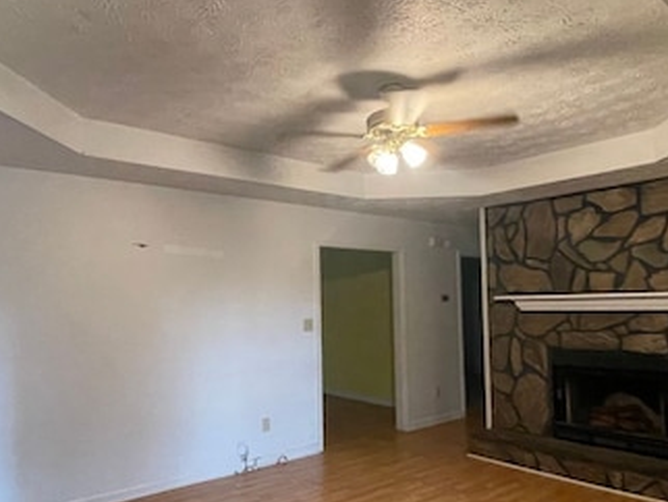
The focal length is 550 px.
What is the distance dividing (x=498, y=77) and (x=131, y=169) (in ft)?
7.68

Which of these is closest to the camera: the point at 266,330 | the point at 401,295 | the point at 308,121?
the point at 308,121

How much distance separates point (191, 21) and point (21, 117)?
114cm

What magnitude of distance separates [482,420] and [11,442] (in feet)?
15.7

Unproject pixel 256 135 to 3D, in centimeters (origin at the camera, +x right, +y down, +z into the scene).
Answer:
(-53, -76, 371)

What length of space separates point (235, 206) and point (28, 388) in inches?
83.4

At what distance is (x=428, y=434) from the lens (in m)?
5.76

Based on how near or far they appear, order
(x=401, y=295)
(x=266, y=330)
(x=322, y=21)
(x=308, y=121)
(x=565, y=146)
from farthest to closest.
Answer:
1. (x=401, y=295)
2. (x=266, y=330)
3. (x=565, y=146)
4. (x=308, y=121)
5. (x=322, y=21)

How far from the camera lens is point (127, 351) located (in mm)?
3964

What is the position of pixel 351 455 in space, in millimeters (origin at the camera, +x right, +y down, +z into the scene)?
(149, 1894, 5027)

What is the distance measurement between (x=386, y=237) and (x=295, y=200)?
4.46 feet

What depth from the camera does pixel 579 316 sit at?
15.3 feet

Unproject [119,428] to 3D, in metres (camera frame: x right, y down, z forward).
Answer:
(-1.57, 1.29, 3.87)

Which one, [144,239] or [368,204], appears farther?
[368,204]

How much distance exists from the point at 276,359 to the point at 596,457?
265cm

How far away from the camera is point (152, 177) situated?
3907 mm

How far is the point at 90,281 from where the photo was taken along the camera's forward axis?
3.83 meters

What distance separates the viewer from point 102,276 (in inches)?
153

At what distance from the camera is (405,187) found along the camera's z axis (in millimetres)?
4851

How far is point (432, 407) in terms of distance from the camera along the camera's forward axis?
6.23m

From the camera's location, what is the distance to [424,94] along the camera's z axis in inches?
116

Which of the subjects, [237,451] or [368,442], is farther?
[368,442]

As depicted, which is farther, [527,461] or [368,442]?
[368,442]
